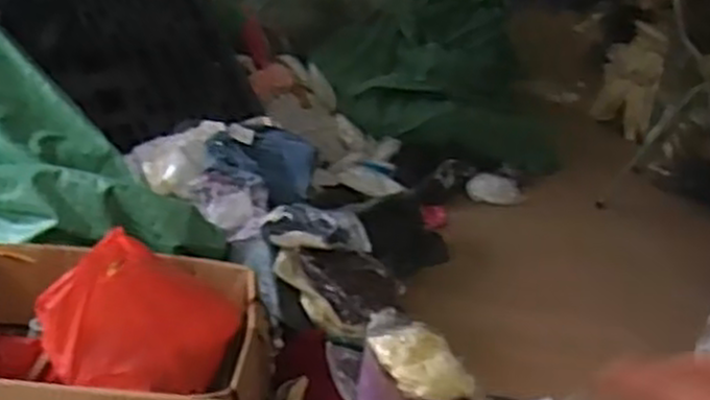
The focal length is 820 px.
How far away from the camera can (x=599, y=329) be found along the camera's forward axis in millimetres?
2245

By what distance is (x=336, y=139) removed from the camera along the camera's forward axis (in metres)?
2.652

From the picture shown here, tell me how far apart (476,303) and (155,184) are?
0.948m

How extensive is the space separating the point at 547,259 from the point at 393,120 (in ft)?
2.236

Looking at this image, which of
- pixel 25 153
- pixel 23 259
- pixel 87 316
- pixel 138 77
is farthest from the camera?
pixel 138 77

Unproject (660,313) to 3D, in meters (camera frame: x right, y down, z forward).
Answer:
(0.866, 0.323, 2.299)

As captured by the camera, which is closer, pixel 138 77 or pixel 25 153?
pixel 25 153

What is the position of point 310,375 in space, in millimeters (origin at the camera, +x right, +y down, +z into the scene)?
(-90, 358, 1672)

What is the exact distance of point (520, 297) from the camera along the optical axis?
7.803 feet

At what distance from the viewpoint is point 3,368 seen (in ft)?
5.192

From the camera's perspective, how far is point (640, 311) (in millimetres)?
2311

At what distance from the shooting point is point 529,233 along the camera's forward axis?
8.749 feet

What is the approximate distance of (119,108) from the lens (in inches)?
84.94

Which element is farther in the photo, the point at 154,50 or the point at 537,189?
the point at 537,189

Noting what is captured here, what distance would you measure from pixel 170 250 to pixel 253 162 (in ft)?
1.215

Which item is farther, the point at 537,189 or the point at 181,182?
the point at 537,189

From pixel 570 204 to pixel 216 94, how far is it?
1.313 metres

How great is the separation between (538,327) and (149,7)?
1427 millimetres

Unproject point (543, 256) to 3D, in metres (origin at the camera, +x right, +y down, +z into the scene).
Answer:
(0.593, 0.178, 2.564)

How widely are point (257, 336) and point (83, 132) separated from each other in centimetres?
74.3

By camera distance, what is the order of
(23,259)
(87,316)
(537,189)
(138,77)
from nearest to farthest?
(87,316), (23,259), (138,77), (537,189)

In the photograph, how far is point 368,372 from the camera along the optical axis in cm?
168.3

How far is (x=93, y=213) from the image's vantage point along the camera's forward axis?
71.36 inches
